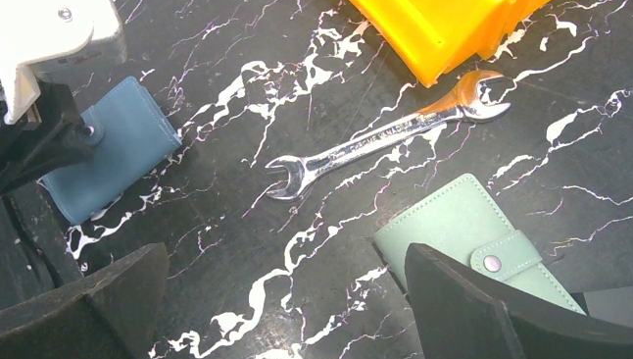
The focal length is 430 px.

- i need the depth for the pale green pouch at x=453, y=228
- 256 mm
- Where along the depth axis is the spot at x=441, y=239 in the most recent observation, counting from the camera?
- 255 mm
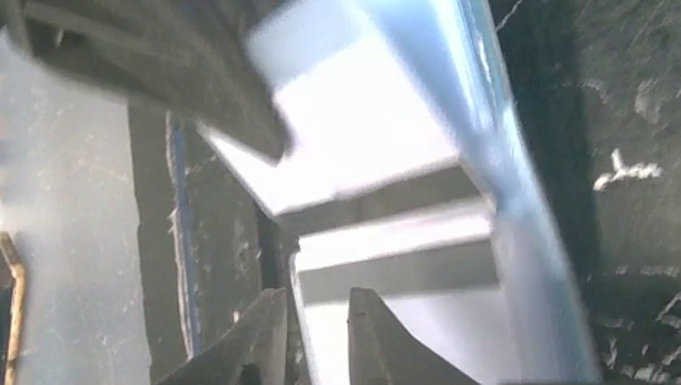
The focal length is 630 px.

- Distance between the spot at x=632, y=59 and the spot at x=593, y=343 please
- 71 mm
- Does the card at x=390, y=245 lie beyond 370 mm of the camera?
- no
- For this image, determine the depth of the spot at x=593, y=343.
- 159 mm
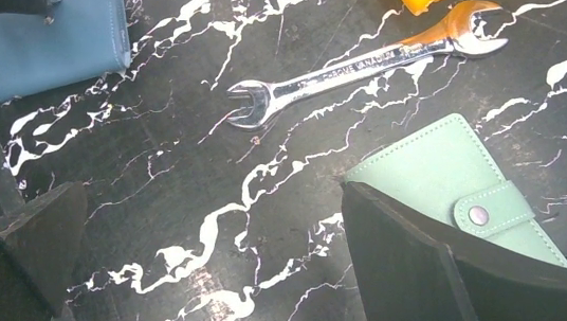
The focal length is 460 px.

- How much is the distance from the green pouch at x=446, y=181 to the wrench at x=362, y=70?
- 90 mm
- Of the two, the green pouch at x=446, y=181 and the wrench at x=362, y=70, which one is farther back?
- the wrench
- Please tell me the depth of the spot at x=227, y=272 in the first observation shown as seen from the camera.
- 300 mm
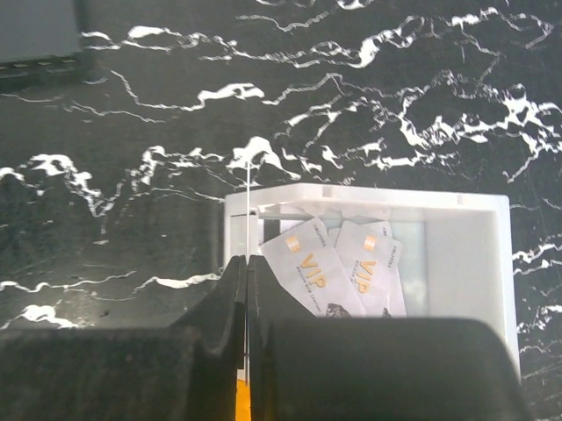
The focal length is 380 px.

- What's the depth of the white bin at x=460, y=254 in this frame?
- 282 mm
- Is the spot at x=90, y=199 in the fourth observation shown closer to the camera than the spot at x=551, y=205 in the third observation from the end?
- no
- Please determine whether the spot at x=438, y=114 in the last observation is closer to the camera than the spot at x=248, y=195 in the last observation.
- no
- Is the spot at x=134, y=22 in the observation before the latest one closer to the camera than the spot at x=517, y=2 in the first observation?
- no
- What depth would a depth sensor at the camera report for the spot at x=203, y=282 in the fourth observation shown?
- 280 mm
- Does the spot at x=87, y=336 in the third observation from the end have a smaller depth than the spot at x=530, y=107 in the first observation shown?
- no
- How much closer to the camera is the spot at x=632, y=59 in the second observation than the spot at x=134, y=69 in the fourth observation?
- 136 mm
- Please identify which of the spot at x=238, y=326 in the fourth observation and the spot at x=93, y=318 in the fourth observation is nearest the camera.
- the spot at x=238, y=326 in the fourth observation
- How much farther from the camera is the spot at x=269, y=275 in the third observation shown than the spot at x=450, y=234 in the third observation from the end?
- 124 mm
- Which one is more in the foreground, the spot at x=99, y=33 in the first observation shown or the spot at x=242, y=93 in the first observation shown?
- the spot at x=99, y=33 in the first observation shown
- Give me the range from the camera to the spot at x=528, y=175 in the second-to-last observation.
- 283 mm
